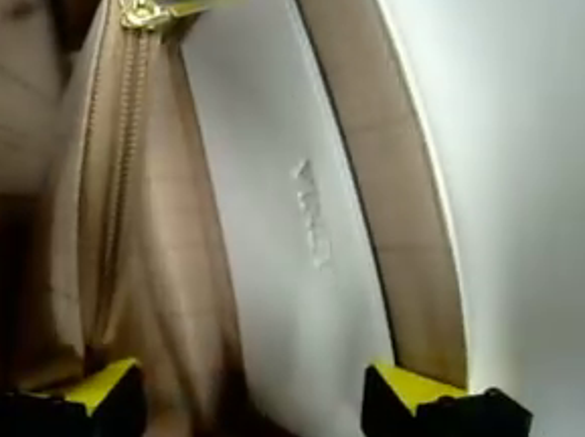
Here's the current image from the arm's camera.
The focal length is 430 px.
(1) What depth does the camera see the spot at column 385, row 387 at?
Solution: around 3.7 inches
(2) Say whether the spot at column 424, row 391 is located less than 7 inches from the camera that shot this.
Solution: yes
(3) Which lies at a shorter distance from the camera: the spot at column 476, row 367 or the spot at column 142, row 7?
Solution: the spot at column 142, row 7
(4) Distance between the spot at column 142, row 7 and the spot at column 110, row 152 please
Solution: around 1.2 inches
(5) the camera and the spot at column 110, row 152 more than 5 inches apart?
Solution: no
